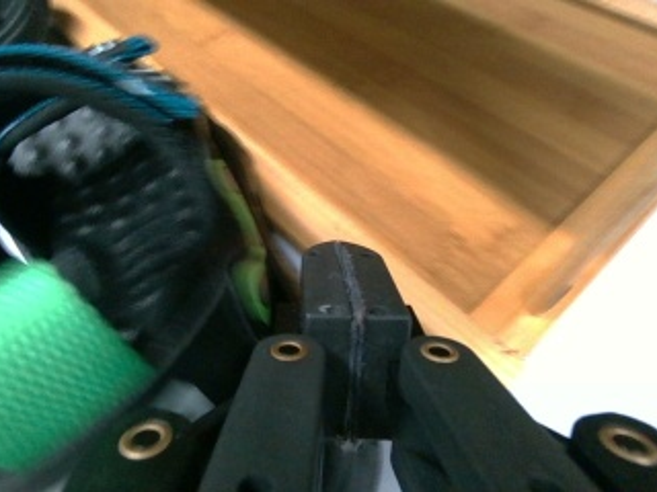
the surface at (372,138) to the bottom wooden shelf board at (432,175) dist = 0.030m
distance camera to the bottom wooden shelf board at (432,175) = 0.180m
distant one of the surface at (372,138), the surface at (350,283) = the surface at (372,138)
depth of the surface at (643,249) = 0.166m
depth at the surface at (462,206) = 0.171m
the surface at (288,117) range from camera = 0.197m
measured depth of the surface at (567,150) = 0.187m
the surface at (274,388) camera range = 0.061m
